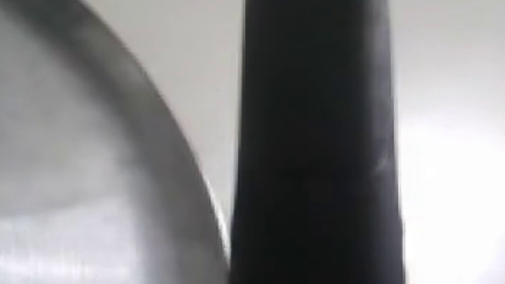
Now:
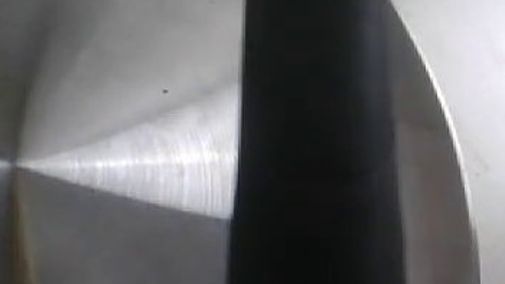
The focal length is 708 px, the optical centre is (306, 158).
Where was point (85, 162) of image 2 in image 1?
out of view
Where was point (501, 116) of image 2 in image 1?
hidden
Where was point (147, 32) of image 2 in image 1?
out of view
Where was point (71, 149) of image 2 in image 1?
out of view
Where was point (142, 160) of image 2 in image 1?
out of view
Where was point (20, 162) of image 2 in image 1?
out of view
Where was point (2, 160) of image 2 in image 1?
out of view
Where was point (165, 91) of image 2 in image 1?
out of view
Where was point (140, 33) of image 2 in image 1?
out of view
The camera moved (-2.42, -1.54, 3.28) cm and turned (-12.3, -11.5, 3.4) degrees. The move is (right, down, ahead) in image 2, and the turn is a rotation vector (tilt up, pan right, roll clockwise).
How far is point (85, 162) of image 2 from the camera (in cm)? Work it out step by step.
In image 1: out of view, so can't triangulate
Depth ≈ 18.0 cm
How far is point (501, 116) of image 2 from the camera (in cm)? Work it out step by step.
In image 1: hidden, so can't triangulate
Depth ≈ 27.4 cm
